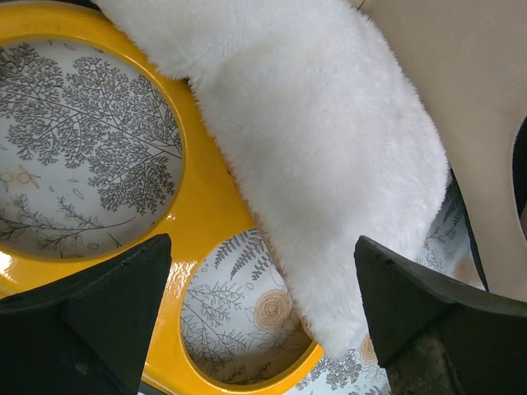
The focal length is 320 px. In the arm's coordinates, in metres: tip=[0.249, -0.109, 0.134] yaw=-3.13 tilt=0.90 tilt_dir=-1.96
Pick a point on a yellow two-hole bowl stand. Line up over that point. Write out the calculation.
Yellow two-hole bowl stand: at (206, 214)
Going straight down, the gripper lands at: (208, 221)
Error right in the image: about -0.002 m
Error up in the image: about 0.005 m
Image right, in the arm's axes = (cos(yaw), sin(yaw)) = (cos(-3.13), sin(-3.13)) = (-1.000, -0.012)
Image up, in the arm's axes = (-sin(yaw), cos(yaw)) = (0.012, -1.000)
Move = error right * image right + error up * image up = -0.002 * (-1.000, -0.012) + 0.005 * (0.012, -1.000) = (0.002, -0.005) m
New position = tip + move = (0.249, -0.109) + (0.002, -0.005) = (0.251, -0.114) m
Distance to move = sqrt(0.002^2 + (-0.005)^2) = 0.005 m
Already lined up (within 0.02 m)? 0.005 < 0.02, so yes
